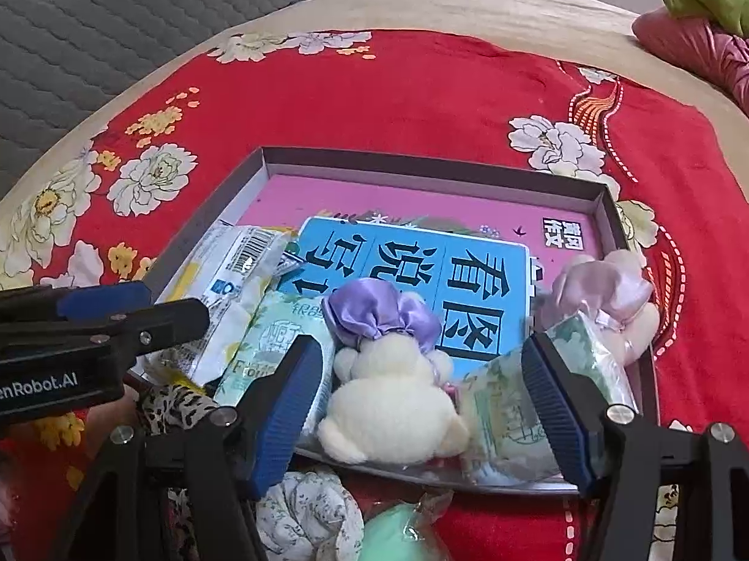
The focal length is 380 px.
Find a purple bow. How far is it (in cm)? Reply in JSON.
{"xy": [365, 307], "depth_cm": 17.7}
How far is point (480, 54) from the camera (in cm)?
50.0
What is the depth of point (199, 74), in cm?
45.8
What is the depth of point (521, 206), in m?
0.295
